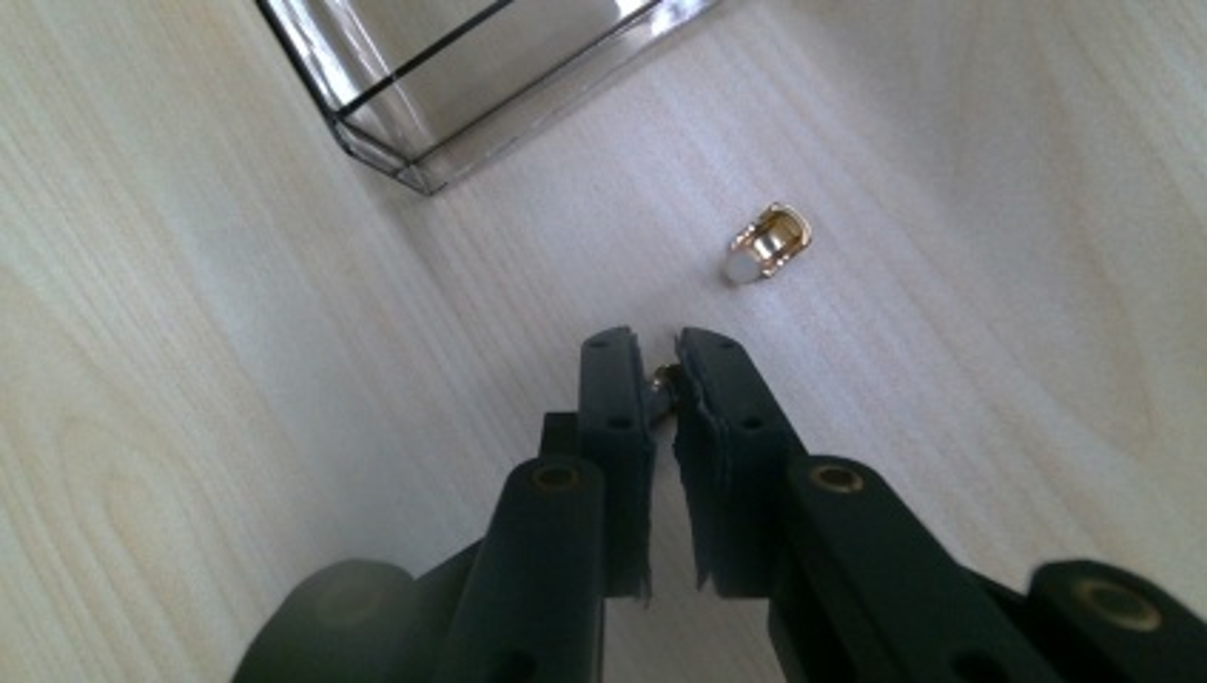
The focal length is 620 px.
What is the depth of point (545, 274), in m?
0.11
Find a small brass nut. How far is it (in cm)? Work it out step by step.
Position in the image: (778, 234)
Endpoints: (728, 278), (799, 216)
Size in pixels = sqrt((799 - 728)^2 + (278 - 216)^2) = 94 px
Real size: about 1.6 cm
Depth = focal length * real size / size in pixels = 620 * 1.6 / 94 = 10.6 cm
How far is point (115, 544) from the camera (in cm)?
12.0
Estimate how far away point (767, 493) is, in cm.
7.4
